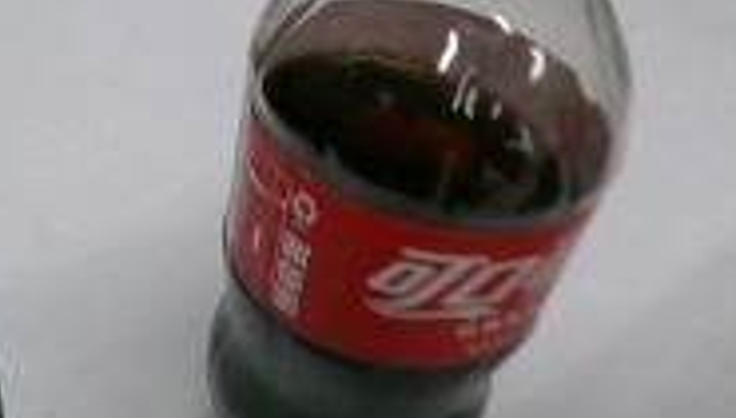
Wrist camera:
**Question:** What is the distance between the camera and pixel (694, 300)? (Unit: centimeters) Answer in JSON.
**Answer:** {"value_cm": 26.6}

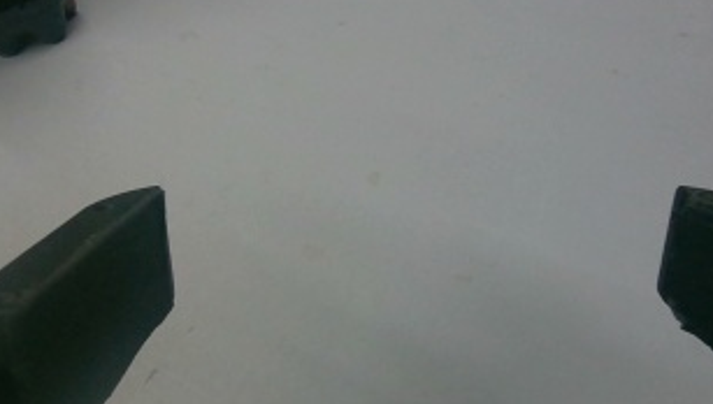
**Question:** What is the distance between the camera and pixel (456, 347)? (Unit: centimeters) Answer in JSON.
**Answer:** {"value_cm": 17.0}

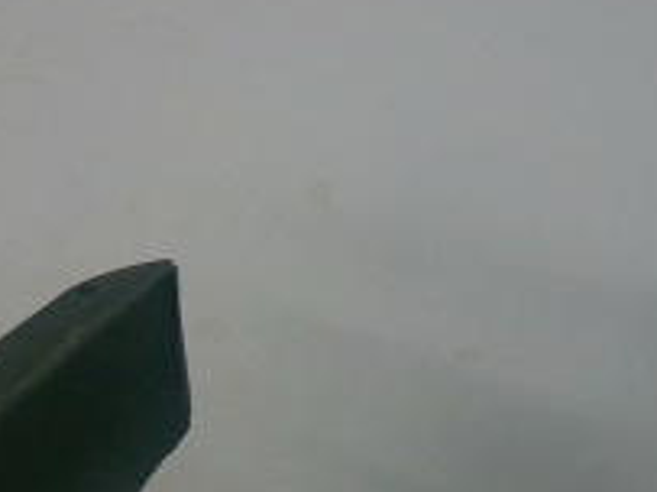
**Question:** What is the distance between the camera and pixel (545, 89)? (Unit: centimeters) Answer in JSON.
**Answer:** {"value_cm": 19.0}

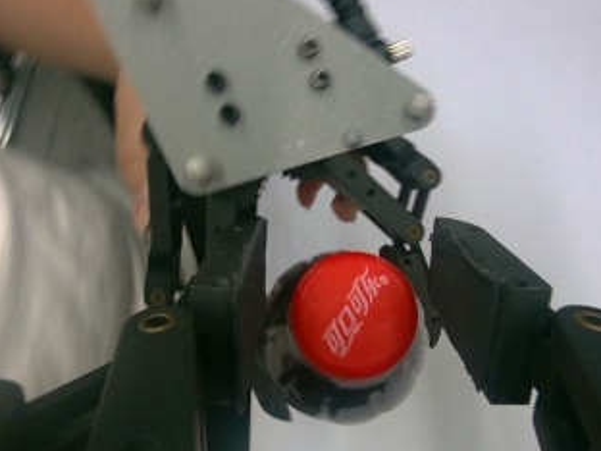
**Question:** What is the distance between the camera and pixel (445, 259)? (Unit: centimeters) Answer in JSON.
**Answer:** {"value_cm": 9.3}

